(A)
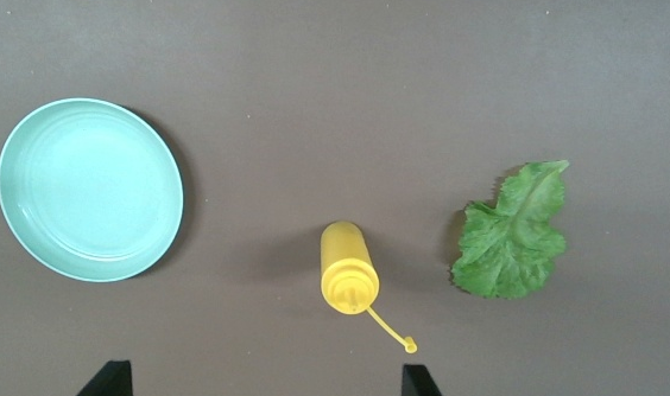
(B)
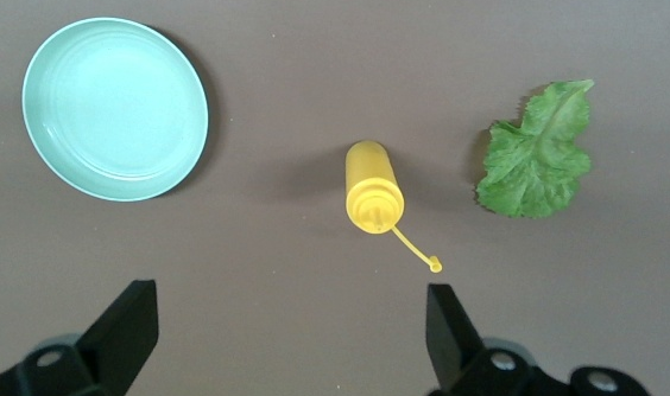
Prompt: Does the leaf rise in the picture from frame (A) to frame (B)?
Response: yes

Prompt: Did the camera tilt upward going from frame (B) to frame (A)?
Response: yes

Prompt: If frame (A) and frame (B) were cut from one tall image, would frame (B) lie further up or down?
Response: down

